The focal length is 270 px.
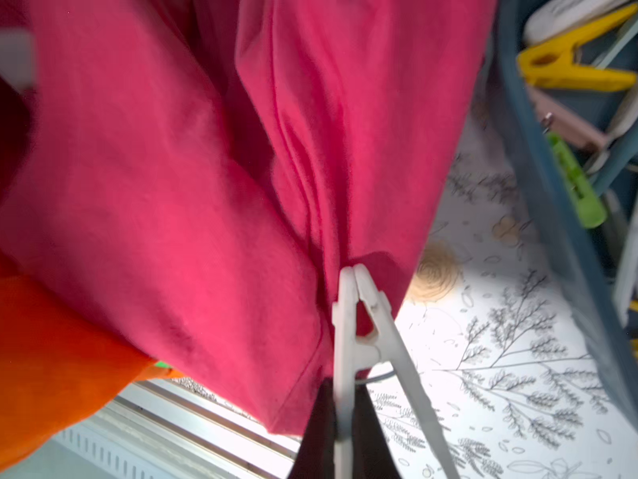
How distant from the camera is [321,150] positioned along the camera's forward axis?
98mm

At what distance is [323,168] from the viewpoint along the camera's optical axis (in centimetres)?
9.8

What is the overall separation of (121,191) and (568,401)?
0.893 ft

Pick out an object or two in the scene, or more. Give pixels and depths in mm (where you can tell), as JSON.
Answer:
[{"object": "pink garment", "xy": [186, 173], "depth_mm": 121}, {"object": "white clothespin", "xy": [353, 327]}, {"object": "blue bin", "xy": [553, 216]}]

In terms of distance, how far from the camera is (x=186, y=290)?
0.428ft

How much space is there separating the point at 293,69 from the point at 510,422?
0.223 meters

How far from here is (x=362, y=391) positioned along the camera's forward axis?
0.081 meters

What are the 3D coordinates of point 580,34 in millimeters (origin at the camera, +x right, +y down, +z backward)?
(121, -88, -114)

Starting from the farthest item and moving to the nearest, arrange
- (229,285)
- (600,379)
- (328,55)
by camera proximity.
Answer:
(600,379), (229,285), (328,55)

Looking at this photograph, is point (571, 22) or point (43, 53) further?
point (43, 53)

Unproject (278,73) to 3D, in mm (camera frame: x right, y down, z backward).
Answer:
(-14, -55, -96)

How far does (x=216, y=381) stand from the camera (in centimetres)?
13.3

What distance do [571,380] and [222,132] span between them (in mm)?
229

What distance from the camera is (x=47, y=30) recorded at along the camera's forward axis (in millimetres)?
138

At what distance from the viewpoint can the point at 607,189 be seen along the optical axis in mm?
120

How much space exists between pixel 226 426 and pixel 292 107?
0.254 meters

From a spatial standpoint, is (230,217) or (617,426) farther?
(617,426)

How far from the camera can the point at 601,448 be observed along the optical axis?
5.77 inches
